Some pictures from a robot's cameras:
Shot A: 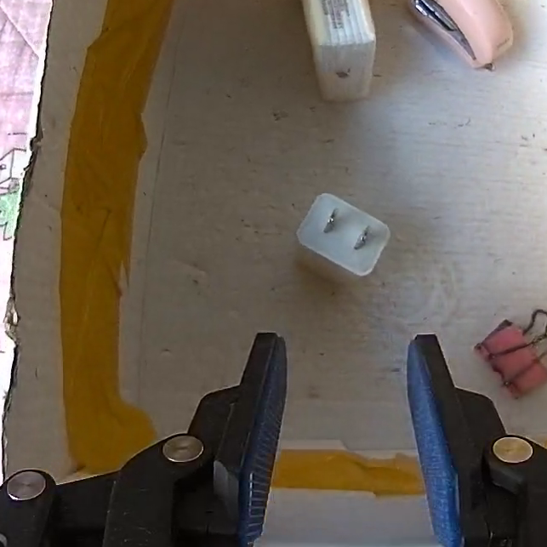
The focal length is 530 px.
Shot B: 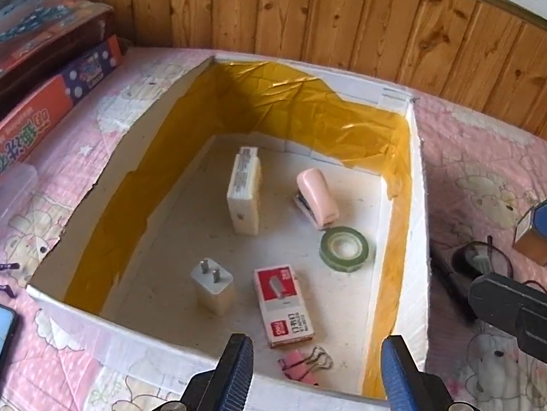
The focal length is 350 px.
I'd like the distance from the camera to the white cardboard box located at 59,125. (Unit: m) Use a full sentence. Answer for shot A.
Judging by eye, the white cardboard box located at 59,125 is 0.130 metres from the camera.
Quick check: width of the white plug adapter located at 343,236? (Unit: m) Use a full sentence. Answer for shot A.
Edge to edge, the white plug adapter located at 343,236 spans 0.031 metres.
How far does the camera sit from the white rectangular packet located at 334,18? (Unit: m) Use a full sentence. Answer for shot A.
In camera coordinates, the white rectangular packet located at 334,18 has a depth of 0.202 metres.
